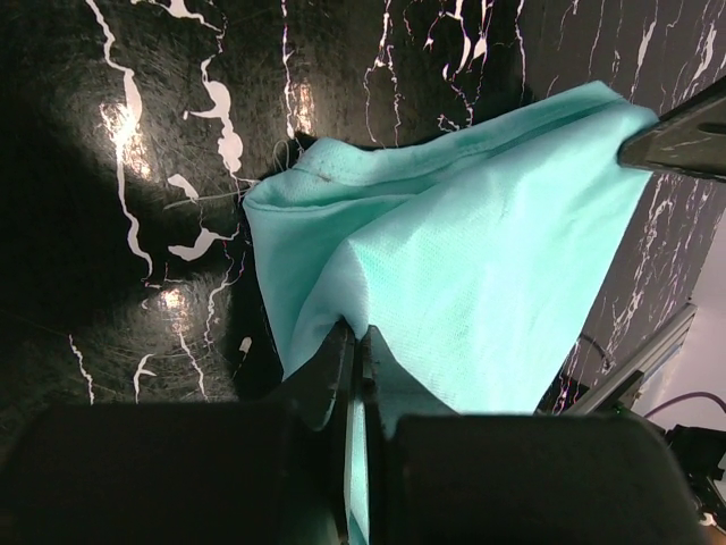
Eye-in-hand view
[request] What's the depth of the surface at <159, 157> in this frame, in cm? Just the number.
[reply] 13.3
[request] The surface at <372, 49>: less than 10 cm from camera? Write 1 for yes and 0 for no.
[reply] 0
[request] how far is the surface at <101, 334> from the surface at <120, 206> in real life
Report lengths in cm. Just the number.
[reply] 4.3
